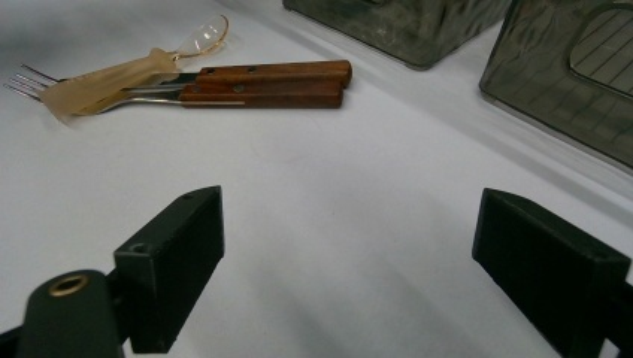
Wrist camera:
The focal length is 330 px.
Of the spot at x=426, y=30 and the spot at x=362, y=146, the spot at x=426, y=30 is higher.
